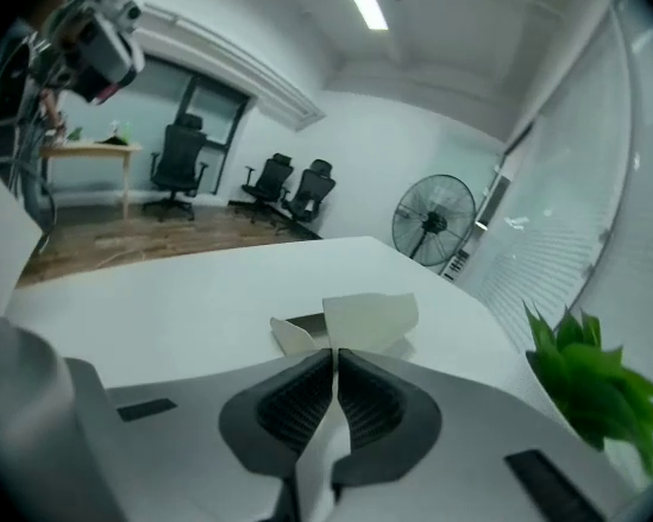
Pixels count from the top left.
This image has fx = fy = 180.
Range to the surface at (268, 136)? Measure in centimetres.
Approximately 253.1 centimetres.
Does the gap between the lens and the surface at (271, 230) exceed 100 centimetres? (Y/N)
Y.
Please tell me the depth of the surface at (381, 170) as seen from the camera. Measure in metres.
Approximately 2.241 metres.
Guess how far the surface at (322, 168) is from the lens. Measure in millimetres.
Approximately 2202 millimetres.
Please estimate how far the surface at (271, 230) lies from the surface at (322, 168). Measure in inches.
Approximately 46.7 inches.
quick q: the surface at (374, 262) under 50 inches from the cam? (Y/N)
Y.
